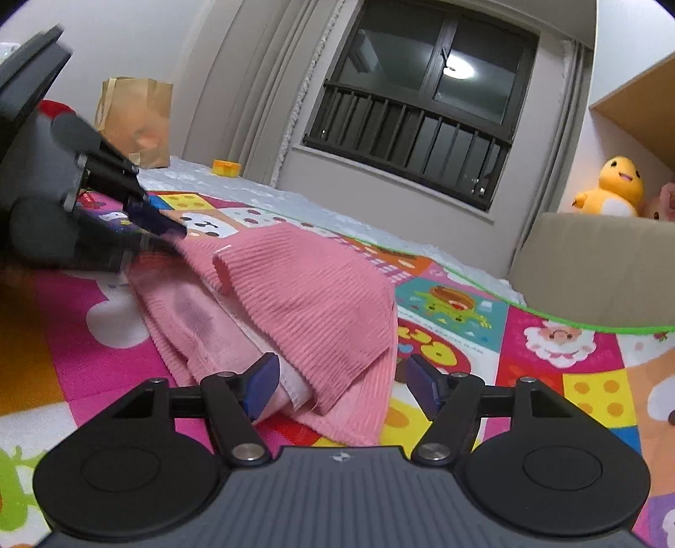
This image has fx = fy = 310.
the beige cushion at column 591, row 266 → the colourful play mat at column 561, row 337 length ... 10.5 in.
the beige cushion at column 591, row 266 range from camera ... 20.2 in.
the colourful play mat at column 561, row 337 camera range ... 15.1 in.
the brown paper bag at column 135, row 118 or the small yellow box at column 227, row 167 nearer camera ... The brown paper bag.
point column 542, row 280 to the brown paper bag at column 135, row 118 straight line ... 52.9 in.
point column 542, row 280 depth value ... 29.2 in.
